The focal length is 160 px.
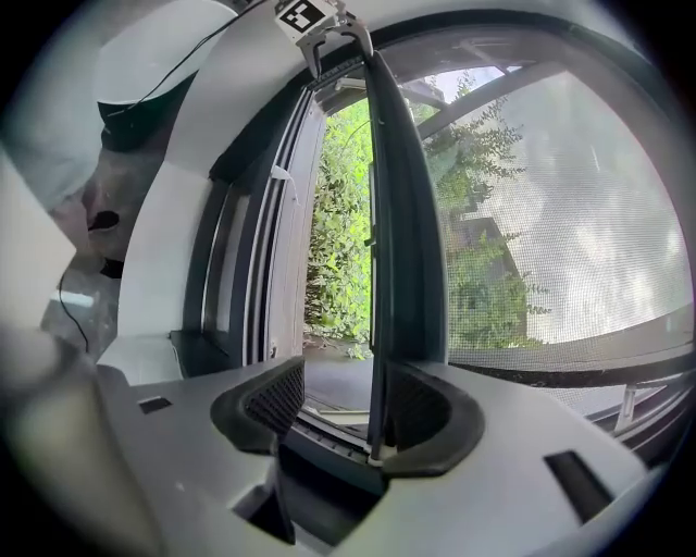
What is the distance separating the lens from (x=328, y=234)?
1.736 feet

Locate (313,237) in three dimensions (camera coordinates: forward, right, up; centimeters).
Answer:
(48.0, -9.6, 11.4)

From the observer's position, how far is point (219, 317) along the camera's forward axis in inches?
24.15

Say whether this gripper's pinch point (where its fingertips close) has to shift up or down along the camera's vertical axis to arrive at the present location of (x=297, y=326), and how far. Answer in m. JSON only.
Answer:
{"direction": "down", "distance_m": 0.038}

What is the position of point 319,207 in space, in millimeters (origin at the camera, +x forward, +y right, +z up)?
(496, -84, 218)

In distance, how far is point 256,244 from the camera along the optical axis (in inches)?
7.68

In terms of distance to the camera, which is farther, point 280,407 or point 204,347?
point 204,347

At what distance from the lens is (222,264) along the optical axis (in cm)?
64.1

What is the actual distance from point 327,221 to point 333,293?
235mm

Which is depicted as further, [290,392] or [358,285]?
[358,285]

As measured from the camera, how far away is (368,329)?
630 millimetres

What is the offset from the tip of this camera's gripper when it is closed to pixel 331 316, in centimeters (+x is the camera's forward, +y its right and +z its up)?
(39.3, -3.8, -7.1)

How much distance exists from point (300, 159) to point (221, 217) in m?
0.621

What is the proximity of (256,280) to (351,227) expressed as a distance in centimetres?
50.0

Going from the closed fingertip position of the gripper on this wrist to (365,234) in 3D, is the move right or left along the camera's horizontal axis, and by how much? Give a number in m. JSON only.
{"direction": "right", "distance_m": 0.091}

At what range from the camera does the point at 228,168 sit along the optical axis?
1.896 feet

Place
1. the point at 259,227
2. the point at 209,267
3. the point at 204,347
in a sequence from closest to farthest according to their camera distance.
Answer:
the point at 259,227
the point at 204,347
the point at 209,267

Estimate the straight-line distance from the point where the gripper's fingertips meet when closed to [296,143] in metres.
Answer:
0.338

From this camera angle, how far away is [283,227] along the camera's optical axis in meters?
0.227

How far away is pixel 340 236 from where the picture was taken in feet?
1.904

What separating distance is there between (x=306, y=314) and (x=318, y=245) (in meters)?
0.210

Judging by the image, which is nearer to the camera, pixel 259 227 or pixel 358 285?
pixel 259 227

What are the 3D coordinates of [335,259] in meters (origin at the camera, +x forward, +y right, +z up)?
(0.555, -0.035, 0.056)

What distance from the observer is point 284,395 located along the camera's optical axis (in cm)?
7.0

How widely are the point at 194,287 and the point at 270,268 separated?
2.112 ft

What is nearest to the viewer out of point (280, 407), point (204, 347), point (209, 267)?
point (280, 407)

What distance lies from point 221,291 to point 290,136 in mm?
674
